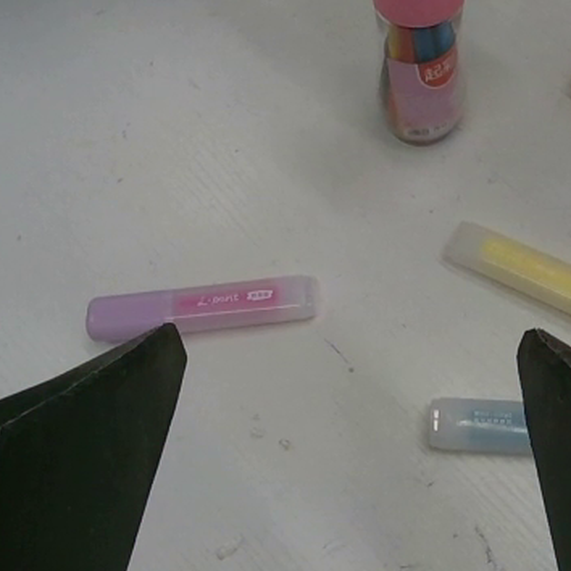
If this photo were printed as a transparency, would the blue highlighter at x=476, y=425 appear on the right or left when viewed face-up?
right
Ranked by vertical place in the image, with rank 1 nearest the top edge, which of the pink highlighter at x=202, y=307 or the blue highlighter at x=476, y=425 has the lower-numbered rank?
the pink highlighter
In the horizontal range covered by the blue highlighter at x=476, y=425 and the pink highlighter at x=202, y=307, is the pink highlighter at x=202, y=307 at the right or left end?
left
